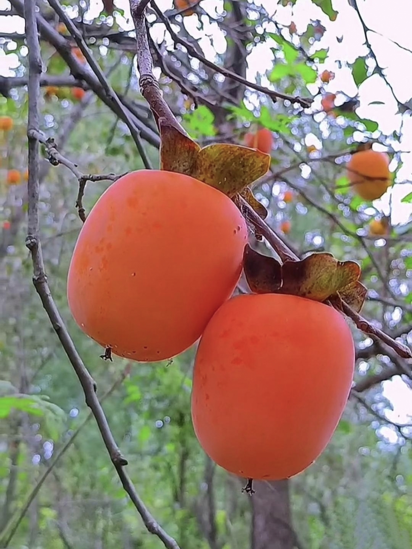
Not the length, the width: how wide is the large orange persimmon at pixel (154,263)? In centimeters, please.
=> 6.3 cm
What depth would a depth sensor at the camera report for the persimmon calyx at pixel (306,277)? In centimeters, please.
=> 34.1 cm
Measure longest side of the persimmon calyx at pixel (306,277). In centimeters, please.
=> 4.3 cm
